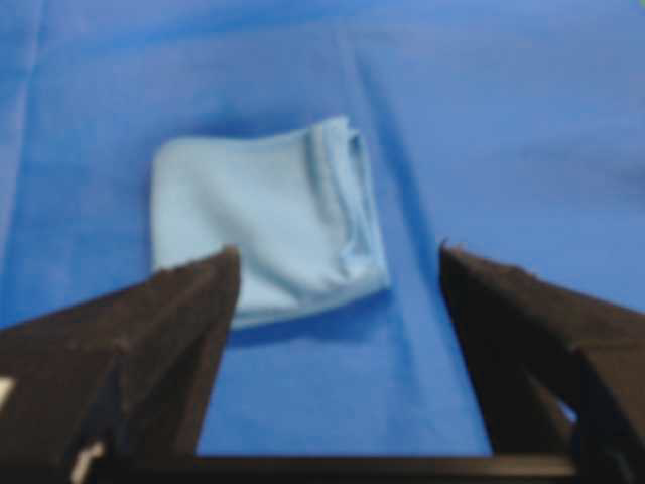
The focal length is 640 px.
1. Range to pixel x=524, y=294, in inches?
4.3 in
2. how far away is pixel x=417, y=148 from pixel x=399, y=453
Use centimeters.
21.2 cm
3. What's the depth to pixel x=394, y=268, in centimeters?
39.8 cm
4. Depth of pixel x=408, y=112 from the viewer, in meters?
0.471 m
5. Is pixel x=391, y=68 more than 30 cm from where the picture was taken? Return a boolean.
true
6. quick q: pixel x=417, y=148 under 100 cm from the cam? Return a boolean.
true
